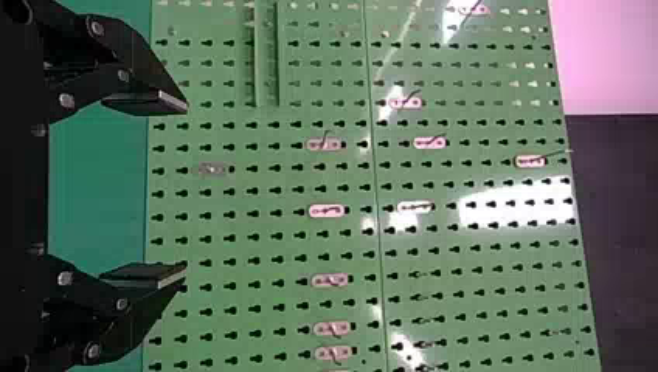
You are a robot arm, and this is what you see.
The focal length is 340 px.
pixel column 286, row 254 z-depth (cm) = 86.1
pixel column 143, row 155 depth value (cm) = 86.0
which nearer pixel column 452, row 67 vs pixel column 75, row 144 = pixel column 75, row 144
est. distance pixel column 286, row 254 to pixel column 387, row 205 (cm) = 29.7
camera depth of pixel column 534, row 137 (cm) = 97.3
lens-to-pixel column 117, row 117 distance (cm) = 86.5
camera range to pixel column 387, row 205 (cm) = 90.3
